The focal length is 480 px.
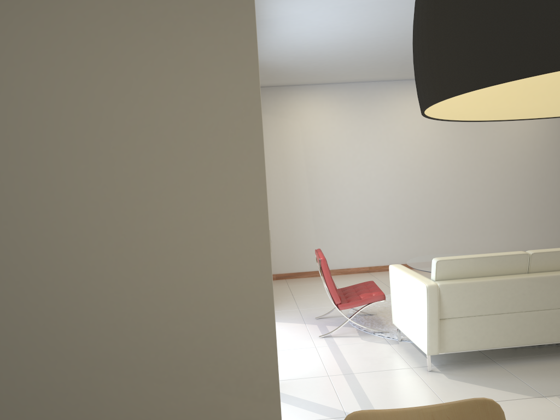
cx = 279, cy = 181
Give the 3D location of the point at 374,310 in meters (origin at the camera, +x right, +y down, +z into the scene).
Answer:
(1.12, 1.54, 5.75)

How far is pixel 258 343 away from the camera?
2.14 m

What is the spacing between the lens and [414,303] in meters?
4.07

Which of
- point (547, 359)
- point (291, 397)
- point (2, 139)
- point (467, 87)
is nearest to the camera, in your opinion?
point (467, 87)

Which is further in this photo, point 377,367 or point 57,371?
point 377,367

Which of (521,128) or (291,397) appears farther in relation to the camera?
(521,128)

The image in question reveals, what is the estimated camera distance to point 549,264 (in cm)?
393

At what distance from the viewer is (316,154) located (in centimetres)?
804

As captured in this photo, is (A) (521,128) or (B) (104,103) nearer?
(B) (104,103)

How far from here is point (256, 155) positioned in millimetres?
2140

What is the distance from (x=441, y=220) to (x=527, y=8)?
8.16 metres

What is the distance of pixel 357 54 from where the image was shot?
6.27 meters

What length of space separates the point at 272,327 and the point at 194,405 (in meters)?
0.47

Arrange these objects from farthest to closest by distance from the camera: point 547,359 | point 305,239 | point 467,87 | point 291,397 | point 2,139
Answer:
point 305,239 → point 547,359 → point 291,397 → point 2,139 → point 467,87

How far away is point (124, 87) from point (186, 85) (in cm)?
27

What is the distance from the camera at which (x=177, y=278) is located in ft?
6.93

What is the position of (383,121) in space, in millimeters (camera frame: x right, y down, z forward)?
(1731, -1012, 8131)

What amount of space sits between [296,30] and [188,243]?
3.56 metres

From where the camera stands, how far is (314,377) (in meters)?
3.96

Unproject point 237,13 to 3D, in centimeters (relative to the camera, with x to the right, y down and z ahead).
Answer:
(-19, -74, 214)

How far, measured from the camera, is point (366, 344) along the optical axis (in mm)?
4643

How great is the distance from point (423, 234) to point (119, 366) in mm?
6833

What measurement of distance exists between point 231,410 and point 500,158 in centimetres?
747
